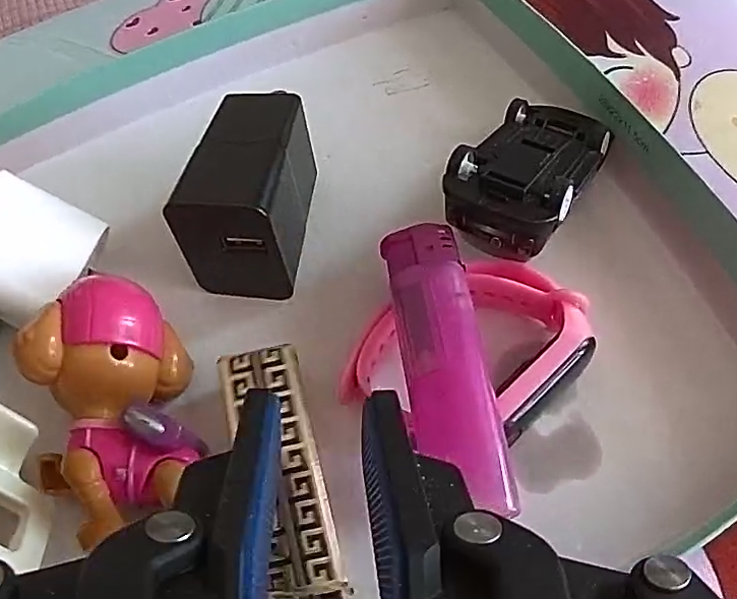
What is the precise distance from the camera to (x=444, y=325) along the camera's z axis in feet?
0.494

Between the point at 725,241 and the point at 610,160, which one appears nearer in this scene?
the point at 725,241

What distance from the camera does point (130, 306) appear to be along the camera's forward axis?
145 millimetres

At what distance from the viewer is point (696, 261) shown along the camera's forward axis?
6.98 inches

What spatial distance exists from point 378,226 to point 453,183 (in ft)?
0.135

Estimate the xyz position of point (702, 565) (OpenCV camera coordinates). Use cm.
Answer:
(8.9, 7.2, 13.8)

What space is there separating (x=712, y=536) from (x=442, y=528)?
0.078 meters

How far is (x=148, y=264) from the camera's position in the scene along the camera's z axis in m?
0.202

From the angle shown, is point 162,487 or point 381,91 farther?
point 381,91

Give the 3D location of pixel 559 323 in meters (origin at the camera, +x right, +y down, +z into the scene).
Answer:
(0.051, 0.007, 0.163)

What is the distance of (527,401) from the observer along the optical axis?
0.150 metres

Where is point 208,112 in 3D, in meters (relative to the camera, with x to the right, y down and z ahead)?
(-0.063, -0.074, 0.236)

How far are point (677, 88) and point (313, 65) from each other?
0.149 m

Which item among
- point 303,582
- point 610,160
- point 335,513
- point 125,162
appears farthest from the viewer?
point 125,162

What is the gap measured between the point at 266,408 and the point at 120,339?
2.04 inches

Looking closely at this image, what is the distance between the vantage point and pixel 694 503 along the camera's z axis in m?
0.147

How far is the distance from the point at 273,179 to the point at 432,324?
58 mm

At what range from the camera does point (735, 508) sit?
130mm

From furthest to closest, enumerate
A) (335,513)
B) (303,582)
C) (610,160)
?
(610,160) > (335,513) > (303,582)

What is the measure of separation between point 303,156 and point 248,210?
0.133ft

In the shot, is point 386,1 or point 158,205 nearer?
point 158,205

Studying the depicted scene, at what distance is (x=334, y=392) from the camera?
174 millimetres

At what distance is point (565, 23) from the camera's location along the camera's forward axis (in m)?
0.242
